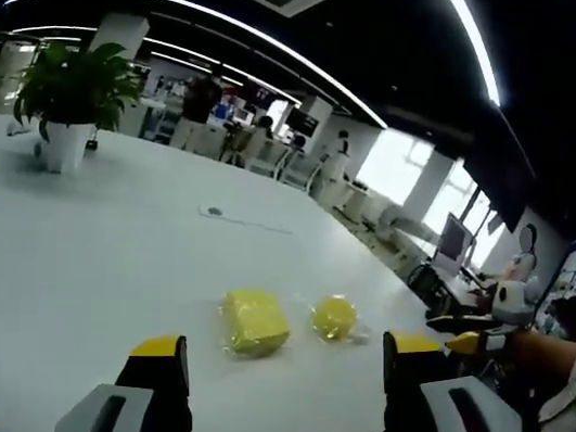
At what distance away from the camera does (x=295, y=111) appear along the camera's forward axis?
359.9 cm

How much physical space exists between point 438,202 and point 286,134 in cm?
346.7

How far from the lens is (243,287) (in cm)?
38.6

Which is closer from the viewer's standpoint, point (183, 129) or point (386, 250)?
point (183, 129)

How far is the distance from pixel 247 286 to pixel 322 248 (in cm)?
38.2

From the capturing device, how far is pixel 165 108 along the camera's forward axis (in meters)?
2.527

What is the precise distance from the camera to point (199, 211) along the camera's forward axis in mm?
553

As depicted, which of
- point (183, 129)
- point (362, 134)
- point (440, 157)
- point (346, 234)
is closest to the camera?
point (346, 234)

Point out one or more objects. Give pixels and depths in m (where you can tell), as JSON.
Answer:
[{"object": "squarish block", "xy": [254, 321], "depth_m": 0.272}, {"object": "white table", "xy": [65, 262]}, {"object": "potted plant", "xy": [67, 100]}, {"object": "round block", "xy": [333, 316], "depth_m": 0.368}, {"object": "thin cable", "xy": [237, 220]}]

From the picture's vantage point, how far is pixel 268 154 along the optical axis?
2.861 meters

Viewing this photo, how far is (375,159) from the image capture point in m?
5.444

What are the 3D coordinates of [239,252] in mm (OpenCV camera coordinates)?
(-105, 77, 480)

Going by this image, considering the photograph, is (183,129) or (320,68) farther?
(320,68)

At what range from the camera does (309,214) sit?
102.1 centimetres

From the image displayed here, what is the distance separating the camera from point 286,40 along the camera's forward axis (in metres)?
3.318

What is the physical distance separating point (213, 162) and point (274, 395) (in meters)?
1.030

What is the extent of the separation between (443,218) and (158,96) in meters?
6.648

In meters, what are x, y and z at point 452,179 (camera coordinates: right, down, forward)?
(3.580, -0.851, 4.019)
